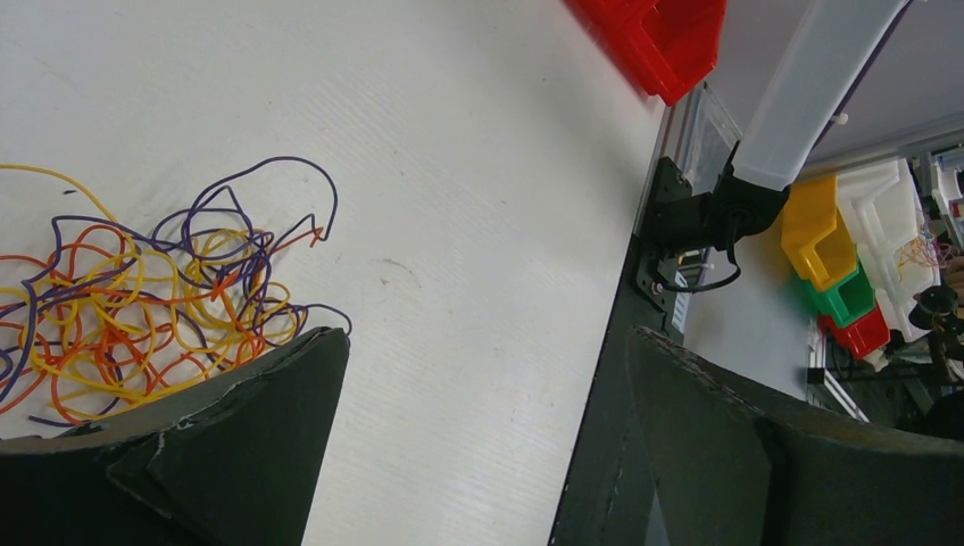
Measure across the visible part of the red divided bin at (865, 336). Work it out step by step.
True size ≈ 10.2 cm
Edges: (835, 338), (887, 329)
Apparent size = sqrt((887 - 835)^2 + (338 - 329)^2) = 53 px
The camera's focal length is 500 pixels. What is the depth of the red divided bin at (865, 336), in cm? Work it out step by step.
Depth = focal length * true size / apparent size = 500 * 10.2 / 53 = 96.2 cm
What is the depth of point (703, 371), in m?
0.10
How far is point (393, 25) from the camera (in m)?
0.39
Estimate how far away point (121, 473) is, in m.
0.06
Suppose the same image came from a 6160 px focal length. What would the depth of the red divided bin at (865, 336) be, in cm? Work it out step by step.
Depth = focal length * true size / apparent size = 6160 * 10.2 / 53 = 1185.5 cm
